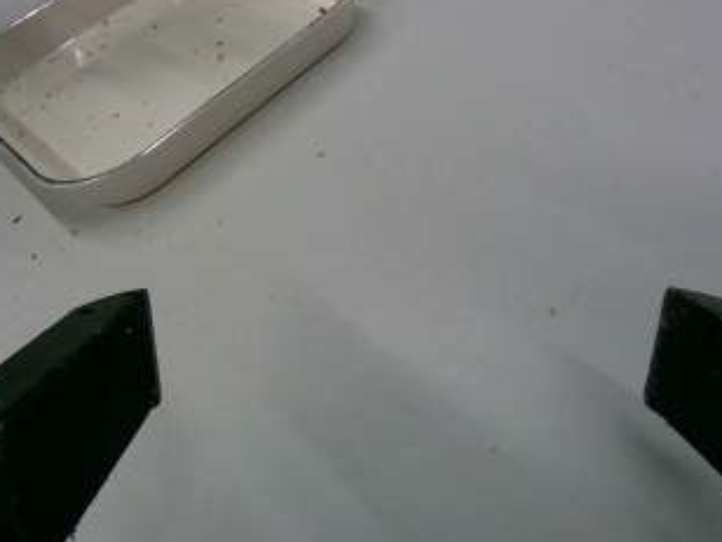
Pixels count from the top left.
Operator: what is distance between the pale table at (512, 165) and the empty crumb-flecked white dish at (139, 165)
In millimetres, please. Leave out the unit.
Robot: 117
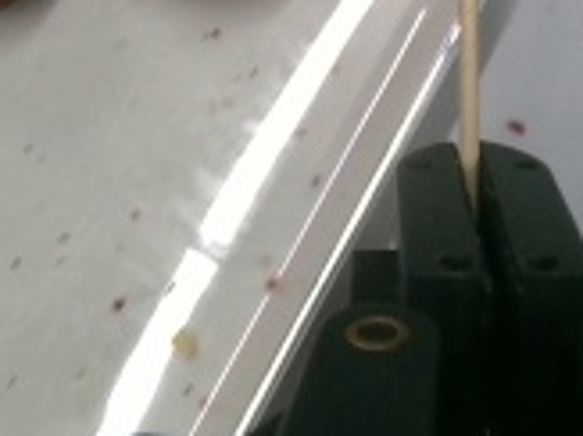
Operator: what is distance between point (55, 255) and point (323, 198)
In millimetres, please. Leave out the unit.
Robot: 45
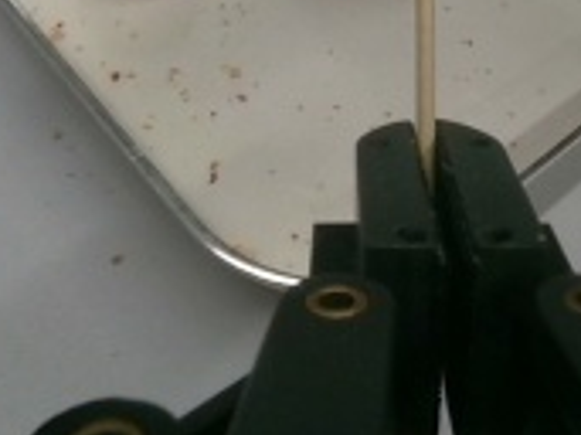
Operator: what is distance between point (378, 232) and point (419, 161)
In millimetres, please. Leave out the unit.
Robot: 17
